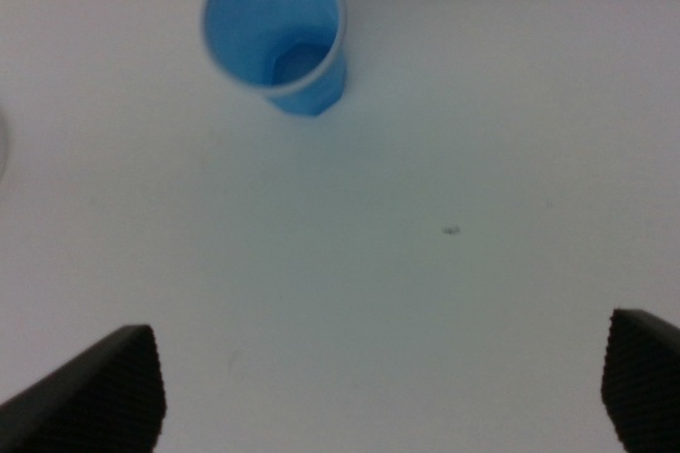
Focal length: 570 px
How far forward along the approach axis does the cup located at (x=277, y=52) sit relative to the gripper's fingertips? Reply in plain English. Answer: 0.248 m.
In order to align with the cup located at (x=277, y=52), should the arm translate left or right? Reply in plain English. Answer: I'm going with left.
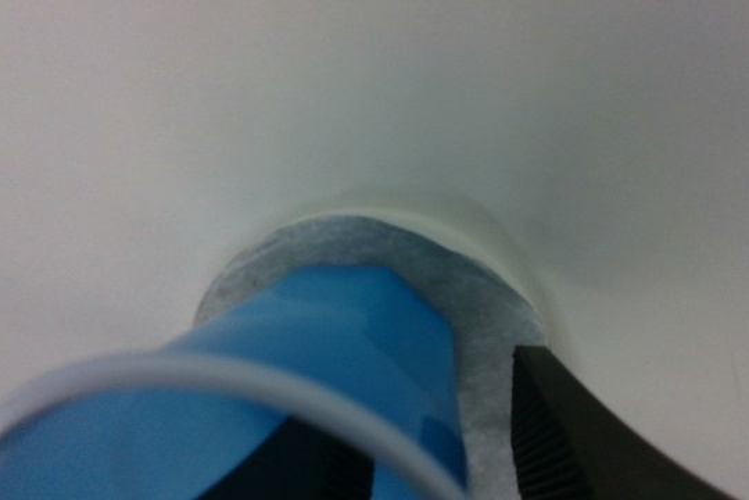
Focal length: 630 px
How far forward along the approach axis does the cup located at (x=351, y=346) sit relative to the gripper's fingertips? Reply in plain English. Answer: 0.010 m.
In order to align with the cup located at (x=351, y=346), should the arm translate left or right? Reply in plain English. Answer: I'm going with left.
